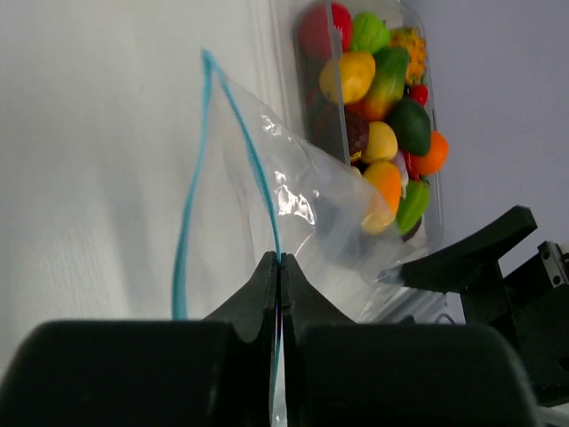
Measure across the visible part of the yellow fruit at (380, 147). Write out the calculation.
True span ≈ 5.6 cm
Edges: (377, 160), (386, 124)
Span in the image = √((386 − 377)² + (160 − 124)²) = 37 px
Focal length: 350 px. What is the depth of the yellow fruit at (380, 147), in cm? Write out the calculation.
Distance = focal length × true span ÷ span in the image = 350 × 5.6 ÷ 37 = 53.0 cm
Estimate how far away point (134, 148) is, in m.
0.33
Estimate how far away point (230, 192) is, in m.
0.41
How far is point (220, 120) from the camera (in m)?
0.41
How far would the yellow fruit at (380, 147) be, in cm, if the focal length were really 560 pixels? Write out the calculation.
Distance = focal length × true span ÷ span in the image = 560 × 5.6 ÷ 37 = 84.8 cm
